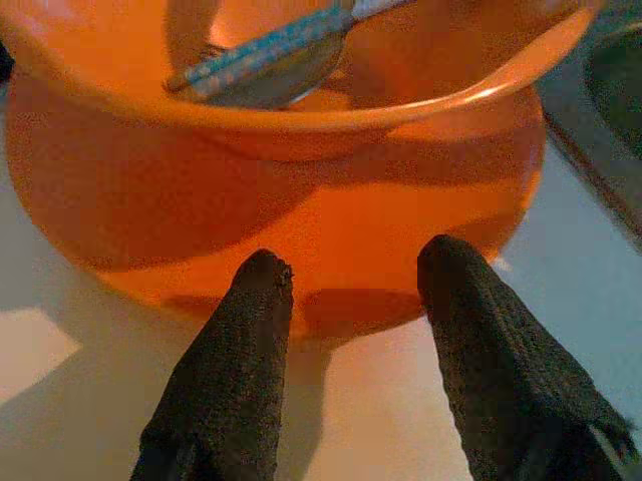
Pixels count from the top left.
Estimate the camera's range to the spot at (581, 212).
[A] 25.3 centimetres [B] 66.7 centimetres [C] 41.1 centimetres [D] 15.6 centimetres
[D]
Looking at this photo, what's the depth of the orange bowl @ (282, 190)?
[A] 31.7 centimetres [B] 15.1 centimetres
[B]
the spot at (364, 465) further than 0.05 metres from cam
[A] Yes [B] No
[A]
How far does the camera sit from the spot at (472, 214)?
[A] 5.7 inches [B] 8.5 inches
[A]
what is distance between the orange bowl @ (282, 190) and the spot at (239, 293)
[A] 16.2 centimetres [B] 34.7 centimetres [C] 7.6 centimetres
[C]
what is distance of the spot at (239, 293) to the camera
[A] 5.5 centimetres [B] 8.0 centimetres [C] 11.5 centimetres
[B]
